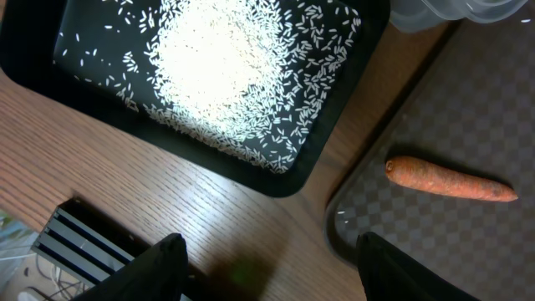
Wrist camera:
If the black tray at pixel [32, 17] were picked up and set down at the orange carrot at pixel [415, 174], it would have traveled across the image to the right.
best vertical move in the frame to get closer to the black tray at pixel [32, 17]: up
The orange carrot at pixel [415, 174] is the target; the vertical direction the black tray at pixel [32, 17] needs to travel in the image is down.
